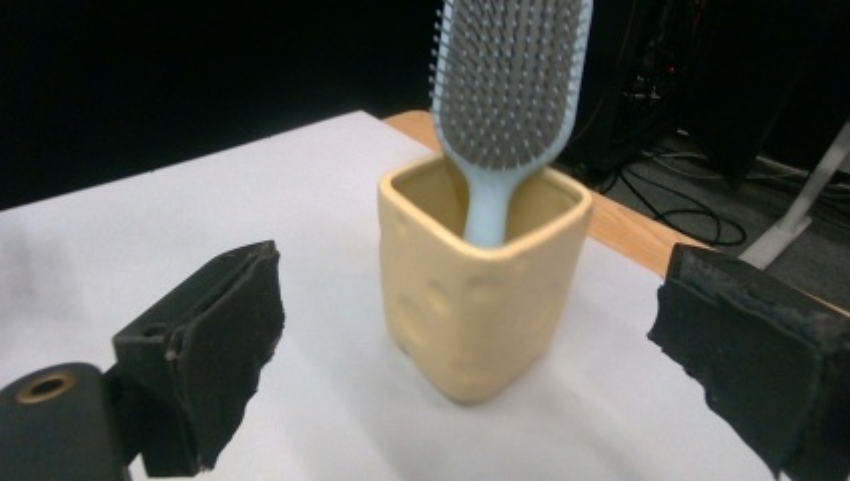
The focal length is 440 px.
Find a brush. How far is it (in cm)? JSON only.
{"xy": [512, 83], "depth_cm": 19.7}
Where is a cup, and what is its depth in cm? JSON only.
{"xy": [482, 301], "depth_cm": 18.2}
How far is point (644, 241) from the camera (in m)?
0.389
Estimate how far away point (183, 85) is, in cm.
86.9
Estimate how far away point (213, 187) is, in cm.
40.7
